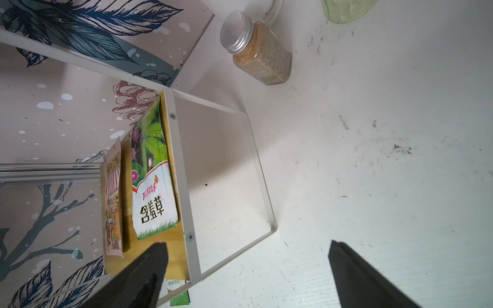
The spice jar at (261, 54) has a width of 6.2 centimetres.
Measured along its longest side, the spice jar at (261, 54) is about 11.8 centimetres.
Relative to the camera, the spice jar at (261, 54) sits at a depth of 22.1 centimetres.
